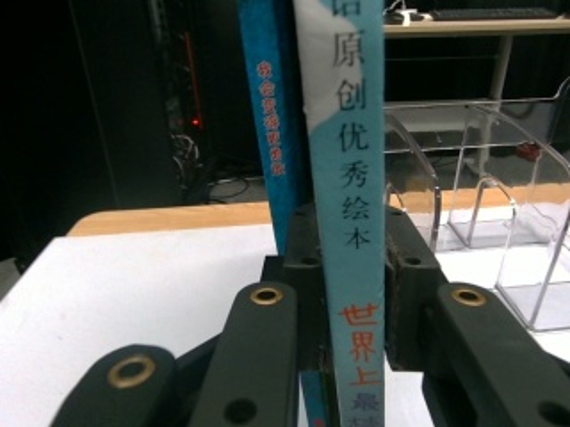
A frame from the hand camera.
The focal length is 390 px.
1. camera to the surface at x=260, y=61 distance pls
0.07 metres
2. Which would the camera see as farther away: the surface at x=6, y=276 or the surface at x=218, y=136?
the surface at x=218, y=136
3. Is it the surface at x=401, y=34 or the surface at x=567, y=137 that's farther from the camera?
the surface at x=401, y=34
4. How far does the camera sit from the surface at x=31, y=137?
1.20 metres
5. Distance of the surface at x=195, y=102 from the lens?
1.88 metres
